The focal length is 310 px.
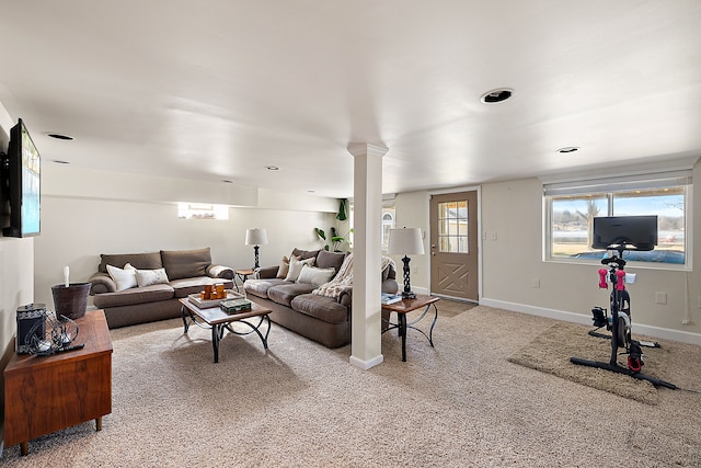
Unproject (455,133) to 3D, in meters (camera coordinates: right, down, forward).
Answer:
(0.86, -0.82, 2.53)

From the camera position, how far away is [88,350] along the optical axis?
6.31 feet

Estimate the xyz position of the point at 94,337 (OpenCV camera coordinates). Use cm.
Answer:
(-178, 72, 216)

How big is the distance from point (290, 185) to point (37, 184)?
341cm

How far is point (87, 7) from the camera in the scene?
1.13m

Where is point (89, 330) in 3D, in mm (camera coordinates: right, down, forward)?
(-1936, 714, 2295)

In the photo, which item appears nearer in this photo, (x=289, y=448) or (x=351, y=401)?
(x=289, y=448)

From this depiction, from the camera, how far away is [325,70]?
1572 millimetres

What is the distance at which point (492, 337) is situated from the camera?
11.9ft

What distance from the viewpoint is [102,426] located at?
1965mm

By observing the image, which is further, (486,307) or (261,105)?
(486,307)

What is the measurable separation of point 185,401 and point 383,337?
2109 millimetres

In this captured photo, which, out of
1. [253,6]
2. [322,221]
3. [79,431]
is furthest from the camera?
[322,221]

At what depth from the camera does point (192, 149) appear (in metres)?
3.10

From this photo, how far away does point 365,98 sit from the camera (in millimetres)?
1886

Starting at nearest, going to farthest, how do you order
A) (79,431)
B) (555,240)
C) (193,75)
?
(193,75)
(79,431)
(555,240)

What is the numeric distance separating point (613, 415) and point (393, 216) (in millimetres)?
4846

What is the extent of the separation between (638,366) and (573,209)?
7.65 ft

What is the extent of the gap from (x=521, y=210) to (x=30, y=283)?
5948mm

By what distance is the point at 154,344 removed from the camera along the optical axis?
11.0 feet

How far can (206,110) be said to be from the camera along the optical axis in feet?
6.89

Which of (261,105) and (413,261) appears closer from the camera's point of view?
(261,105)

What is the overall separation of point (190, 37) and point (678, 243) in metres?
5.07
